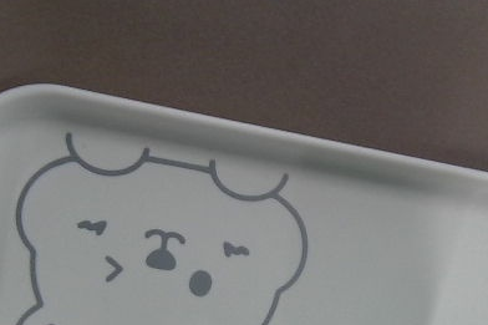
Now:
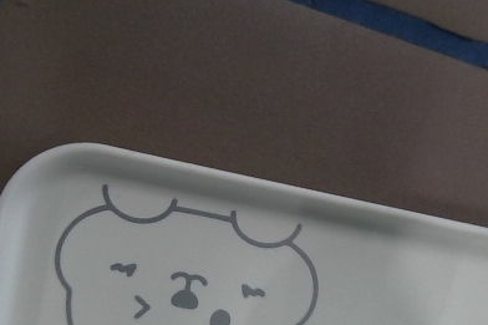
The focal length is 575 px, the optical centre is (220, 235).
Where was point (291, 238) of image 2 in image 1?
[277, 190]
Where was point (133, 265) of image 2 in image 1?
[103, 223]
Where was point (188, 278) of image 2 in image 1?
[164, 236]
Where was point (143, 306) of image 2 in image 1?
[116, 268]
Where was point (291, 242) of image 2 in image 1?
[277, 194]
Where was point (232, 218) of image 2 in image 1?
[211, 169]
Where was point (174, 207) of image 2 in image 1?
[147, 157]
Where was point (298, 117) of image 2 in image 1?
[281, 54]
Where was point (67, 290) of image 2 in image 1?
[31, 252]
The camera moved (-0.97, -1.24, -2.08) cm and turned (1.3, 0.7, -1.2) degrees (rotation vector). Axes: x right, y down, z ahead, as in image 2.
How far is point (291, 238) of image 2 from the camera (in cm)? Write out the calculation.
Same point in image 1: (277, 190)
Lens distortion: small
Corrected for the turn = (277, 190) rotated by (-1.3, -0.7, 1.2) degrees = (271, 204)
Disparity in y = 204 - 238 = -34 px
Pixels from centre = 204 - 235 = -31 px
Depth = (focal length · move down - pixels from centre · move ahead) / disparity = (575 · (-1.24) - (-31) · (-2.08)) / (-34) = (-713 - 64.48) / (-34) = -777.48 / (-34) = 22.9 cm
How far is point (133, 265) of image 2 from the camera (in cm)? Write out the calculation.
Same point in image 1: (103, 223)
Lens distortion: small
Corrected for the turn = (103, 223) rotated by (-1.3, -0.7, 1.2) degrees = (96, 234)
Disparity in x = 96 - 133 = -37 px
Pixels from centre = 96 - 220 = -124 px
Depth = (focal length · move right - pixels from centre · move ahead) / disparity = (575 · (-0.97) - (-124) · (-2.08)) / (-37) = (-557.75 - 257.92) / (-37) = -815.67 / (-37) = 22.0 cm
